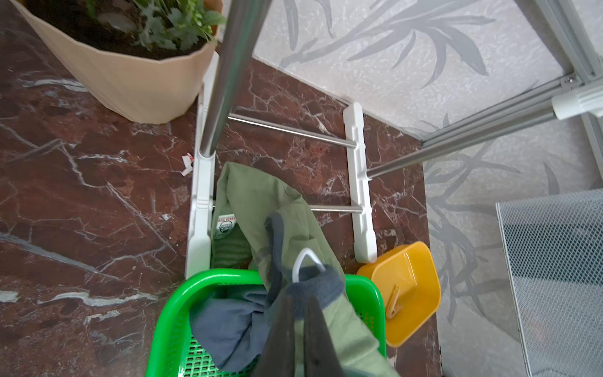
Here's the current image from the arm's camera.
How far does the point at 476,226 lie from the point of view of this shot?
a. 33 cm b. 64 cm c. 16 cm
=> b. 64 cm
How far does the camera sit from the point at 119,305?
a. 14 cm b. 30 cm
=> b. 30 cm
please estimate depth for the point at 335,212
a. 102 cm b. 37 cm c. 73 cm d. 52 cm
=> d. 52 cm
